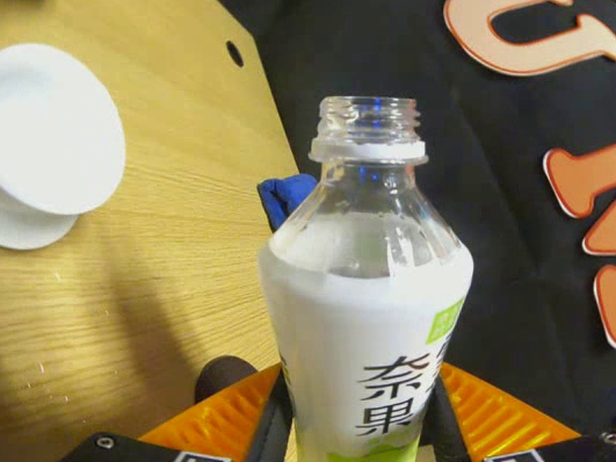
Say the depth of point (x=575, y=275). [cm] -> 46.7 centimetres.
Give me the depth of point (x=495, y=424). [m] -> 0.087 metres.
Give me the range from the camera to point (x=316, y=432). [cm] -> 11.4 centimetres.
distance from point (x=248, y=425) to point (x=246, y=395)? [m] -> 0.021 metres.
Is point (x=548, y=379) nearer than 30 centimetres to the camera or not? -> No.
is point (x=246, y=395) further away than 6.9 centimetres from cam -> Yes.
